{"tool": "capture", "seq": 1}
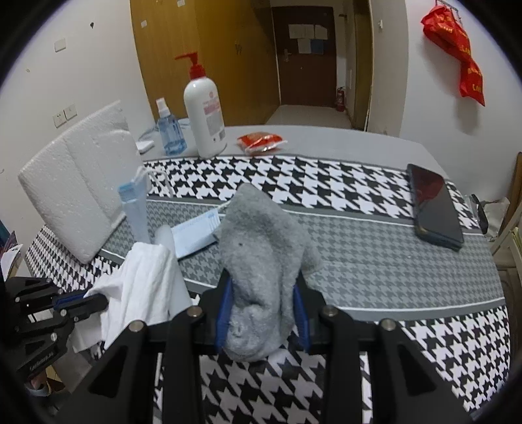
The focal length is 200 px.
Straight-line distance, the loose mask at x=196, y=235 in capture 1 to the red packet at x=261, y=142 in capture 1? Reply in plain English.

The red packet at x=261, y=142 in capture 1 lies at a distance from the loose mask at x=196, y=235 in capture 1 of about 197 mm.

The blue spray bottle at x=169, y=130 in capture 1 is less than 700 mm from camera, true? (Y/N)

Y

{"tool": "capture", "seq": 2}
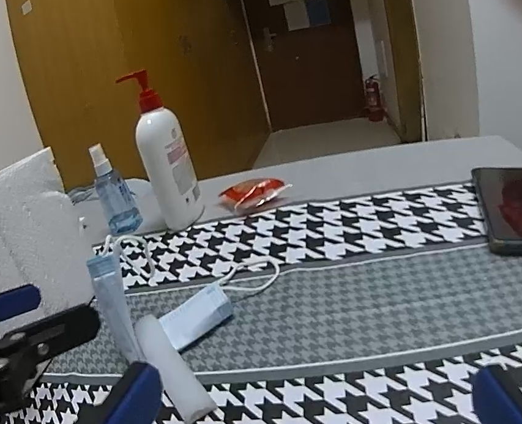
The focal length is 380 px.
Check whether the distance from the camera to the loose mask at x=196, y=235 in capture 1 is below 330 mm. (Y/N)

Y

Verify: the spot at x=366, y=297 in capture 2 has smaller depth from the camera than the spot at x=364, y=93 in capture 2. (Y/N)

Y

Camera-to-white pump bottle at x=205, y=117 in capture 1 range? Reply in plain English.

The z-distance from the camera to the white pump bottle at x=205, y=117 in capture 1 is 290 mm.

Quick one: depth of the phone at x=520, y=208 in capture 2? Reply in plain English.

The distance from the camera to the phone at x=520, y=208 in capture 2 is 288 mm.

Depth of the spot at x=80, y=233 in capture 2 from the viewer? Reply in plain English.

Looking through the camera, the spot at x=80, y=233 in capture 2 is about 364 mm away.

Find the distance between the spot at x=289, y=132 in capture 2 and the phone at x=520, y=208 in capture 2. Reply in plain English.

The distance separating the spot at x=289, y=132 in capture 2 and the phone at x=520, y=208 in capture 2 is roughly 3737 mm.

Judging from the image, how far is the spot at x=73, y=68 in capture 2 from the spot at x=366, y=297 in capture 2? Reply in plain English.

distance from the spot at x=73, y=68 in capture 2 to the spot at x=366, y=297 in capture 2 is roughly 1629 mm

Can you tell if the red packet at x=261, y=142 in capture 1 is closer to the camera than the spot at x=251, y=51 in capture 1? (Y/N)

Y

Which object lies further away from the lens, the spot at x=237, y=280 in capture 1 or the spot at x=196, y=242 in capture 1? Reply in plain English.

Of the spot at x=237, y=280 in capture 1 and the spot at x=196, y=242 in capture 1, the one sitting further away is the spot at x=196, y=242 in capture 1.

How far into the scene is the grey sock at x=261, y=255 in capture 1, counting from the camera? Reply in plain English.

The camera is separated from the grey sock at x=261, y=255 in capture 1 by 106 mm.

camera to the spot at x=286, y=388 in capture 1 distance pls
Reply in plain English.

The z-distance from the camera to the spot at x=286, y=388 in capture 1 is 104 mm.

